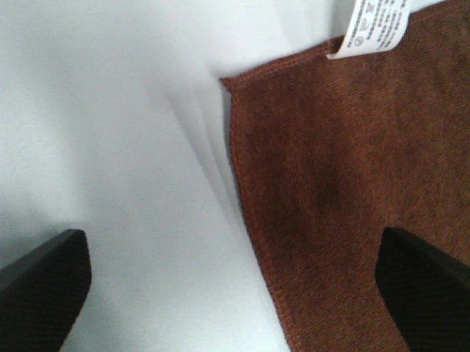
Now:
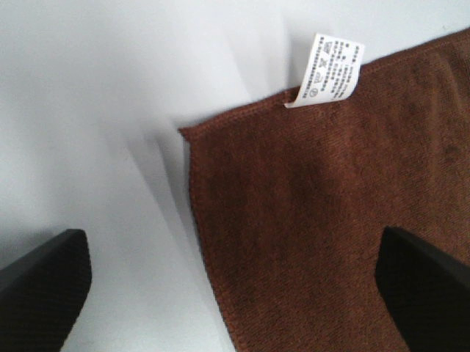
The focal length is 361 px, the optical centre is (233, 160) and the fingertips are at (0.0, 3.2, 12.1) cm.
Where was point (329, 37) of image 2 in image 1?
out of view
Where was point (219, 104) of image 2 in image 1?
[259, 55]
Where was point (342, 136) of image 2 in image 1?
[386, 90]
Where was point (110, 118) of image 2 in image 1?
[152, 70]
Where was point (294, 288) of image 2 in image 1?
[332, 245]
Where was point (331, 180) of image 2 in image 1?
[373, 137]
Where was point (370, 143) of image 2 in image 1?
[415, 98]
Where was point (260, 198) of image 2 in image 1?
[299, 153]
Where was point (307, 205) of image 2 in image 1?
[347, 162]
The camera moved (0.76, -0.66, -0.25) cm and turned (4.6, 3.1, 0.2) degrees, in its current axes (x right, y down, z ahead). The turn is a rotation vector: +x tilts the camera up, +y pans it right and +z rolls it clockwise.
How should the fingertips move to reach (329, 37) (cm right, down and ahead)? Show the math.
In image 1: out of view, so can't triangulate
Depth ~ 14.2 cm
Right of the camera = (x - centre x) * depth / focal length = (329 - 233) * 14.2 / 361 = 3.8 cm
Down from the camera = (y - centre y) * depth / focal length = (37 - 160) * 14.2 / 361 = -4.8 cm
From the fingertips = (right, down, depth) - fingertips = (3.8, -4.8, 14.2) - (0.0, 3.2, 12.1) = (3.8, -8.0, 2.1) cm
Would closing now pinch that exact spot? no
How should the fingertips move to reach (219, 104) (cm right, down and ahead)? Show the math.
In image 1: (259, 55)
Lens distortion: small
With the camera's turn undone = (259, 55) rotated by (-4.6, -3.1, -0.2) degrees = (239, 86)
Disparity in x = 239 - 219 = 20 px
Pixels from centre = 239 - 233 = 6 px
Depth = (focal length * move right - pixels from centre * move ahead) / disparity = (361 * 0.76 - 6 * (-0.25)) / 20 = (274.36 - (-1.5)) / 20 = 275.86 / 20 = 13.8 cm
Right of the camera = (x - centre x) * depth / focal length = (219 - 233) * 13.8 / 361 = -0.5 cm
Down from the camera = (y - centre y) * depth / focal length = (104 - 160) * 13.8 / 361 = -2.1 cm
From the fingertips = (right, down, depth) - fingertips = (-0.5, -2.1, 13.8) - (0.0, 3.2, 12.1) = (-0.5, -5.3, 1.7) cm
Would closing now pinch that exact spot? no
